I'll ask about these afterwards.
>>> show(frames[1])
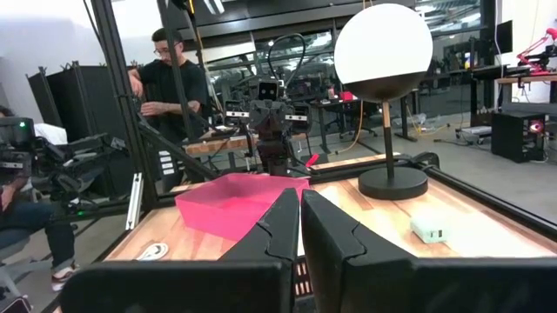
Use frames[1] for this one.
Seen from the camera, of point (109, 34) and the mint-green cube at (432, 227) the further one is point (109, 34).
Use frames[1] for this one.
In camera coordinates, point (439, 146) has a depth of 13.8 feet.
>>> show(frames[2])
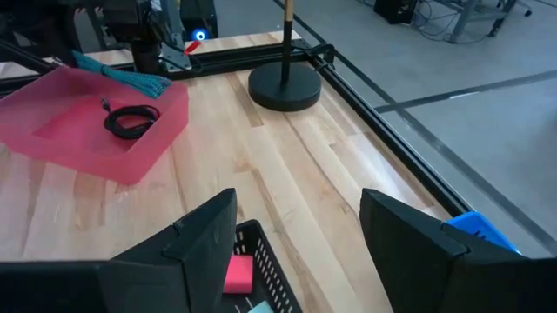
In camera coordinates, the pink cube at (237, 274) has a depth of 1.0 feet.
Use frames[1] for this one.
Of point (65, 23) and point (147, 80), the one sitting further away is point (65, 23).
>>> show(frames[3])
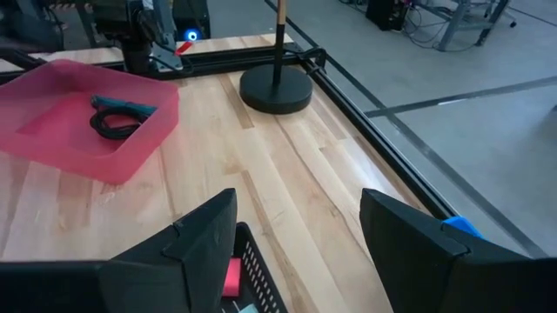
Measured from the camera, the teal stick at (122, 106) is 1.7 feet away.
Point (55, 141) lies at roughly 1.5 feet from the camera.
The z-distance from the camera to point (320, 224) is 1.3 feet.
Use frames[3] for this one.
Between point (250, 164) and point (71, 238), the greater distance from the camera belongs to point (250, 164).
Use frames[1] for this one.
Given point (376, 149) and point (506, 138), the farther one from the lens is point (376, 149).
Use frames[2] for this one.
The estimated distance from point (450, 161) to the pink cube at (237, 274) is 6.0 feet.
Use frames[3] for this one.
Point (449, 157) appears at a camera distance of 6.0 feet.
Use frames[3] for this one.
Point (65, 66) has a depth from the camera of 1.7 feet.
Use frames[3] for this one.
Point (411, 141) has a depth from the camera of 6.3 feet.
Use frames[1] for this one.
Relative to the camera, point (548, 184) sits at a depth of 8.3 feet.
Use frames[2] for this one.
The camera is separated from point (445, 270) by 0.2 feet.
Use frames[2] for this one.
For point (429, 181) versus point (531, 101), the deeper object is point (531, 101).
